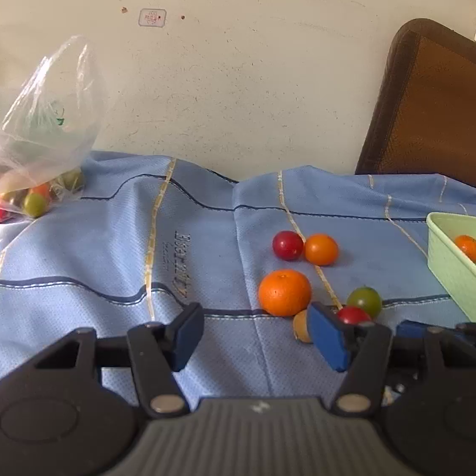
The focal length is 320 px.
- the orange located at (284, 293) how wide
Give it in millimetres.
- 37 mm
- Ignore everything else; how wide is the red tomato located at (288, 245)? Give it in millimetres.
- The red tomato located at (288, 245): about 28 mm.
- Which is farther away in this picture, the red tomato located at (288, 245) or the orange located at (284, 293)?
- The red tomato is farther.
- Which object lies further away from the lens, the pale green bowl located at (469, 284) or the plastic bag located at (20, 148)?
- That would be the pale green bowl.
